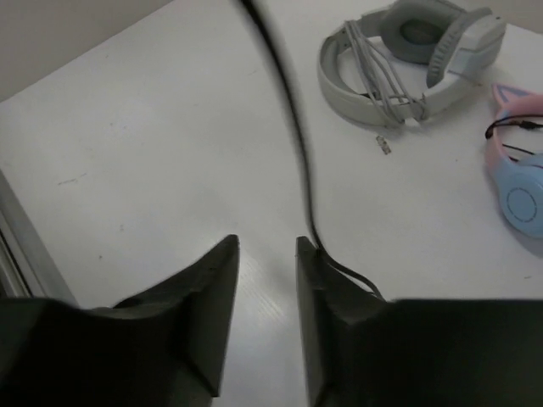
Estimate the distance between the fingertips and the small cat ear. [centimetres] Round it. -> 40
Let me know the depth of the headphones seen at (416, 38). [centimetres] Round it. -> 46
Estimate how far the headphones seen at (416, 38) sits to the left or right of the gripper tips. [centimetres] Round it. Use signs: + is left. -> -19
